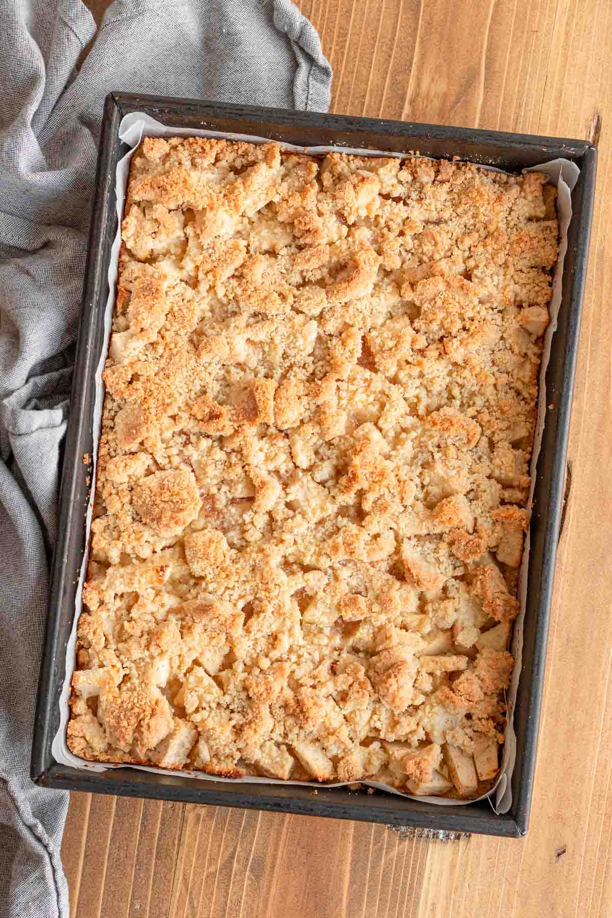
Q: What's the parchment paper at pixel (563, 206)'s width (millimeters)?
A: Best guess: 217mm.
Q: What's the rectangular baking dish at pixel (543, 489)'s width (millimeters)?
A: Best guess: 234mm.
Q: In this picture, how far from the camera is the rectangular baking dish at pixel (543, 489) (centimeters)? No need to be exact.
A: It's 57cm away.
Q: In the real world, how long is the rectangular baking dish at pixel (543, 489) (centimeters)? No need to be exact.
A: Estimated 33cm.
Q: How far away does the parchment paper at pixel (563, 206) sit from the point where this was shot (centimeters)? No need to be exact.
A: 59cm or so.
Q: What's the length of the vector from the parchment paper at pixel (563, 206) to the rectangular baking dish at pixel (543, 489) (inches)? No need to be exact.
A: About 6in apart.
